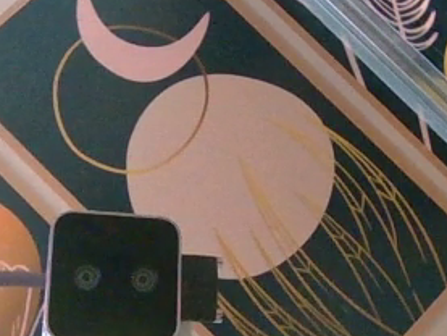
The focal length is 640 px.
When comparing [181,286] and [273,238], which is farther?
[273,238]

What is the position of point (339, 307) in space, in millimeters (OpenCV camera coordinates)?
(139, 167, 754)

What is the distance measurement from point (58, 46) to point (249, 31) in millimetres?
236

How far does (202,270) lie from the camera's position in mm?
211

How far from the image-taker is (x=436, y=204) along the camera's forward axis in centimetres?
79.4

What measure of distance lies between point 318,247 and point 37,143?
35.9 centimetres

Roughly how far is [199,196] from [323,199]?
0.15 metres

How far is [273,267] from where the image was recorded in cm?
75.8

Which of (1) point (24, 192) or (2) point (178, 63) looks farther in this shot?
(2) point (178, 63)

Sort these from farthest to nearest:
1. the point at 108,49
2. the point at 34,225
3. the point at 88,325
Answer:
the point at 108,49
the point at 34,225
the point at 88,325

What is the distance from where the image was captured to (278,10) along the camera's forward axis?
82.8 centimetres

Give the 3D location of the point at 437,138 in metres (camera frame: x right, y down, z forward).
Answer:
(0.269, -0.036, 0.813)

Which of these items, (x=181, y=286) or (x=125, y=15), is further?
(x=125, y=15)

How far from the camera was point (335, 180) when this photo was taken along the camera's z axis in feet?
2.59

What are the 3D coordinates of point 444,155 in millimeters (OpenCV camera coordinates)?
(276, -14, 808)

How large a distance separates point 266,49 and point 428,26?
19.2cm

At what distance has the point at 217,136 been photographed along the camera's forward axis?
2.581ft

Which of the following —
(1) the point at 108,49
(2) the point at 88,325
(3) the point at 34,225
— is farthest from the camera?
(1) the point at 108,49

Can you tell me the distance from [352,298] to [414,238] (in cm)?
10.7

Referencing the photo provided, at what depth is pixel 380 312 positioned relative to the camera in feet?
2.48

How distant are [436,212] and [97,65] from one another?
0.45 metres

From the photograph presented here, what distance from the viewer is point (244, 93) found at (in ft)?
2.63

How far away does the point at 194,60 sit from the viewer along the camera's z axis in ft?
2.64
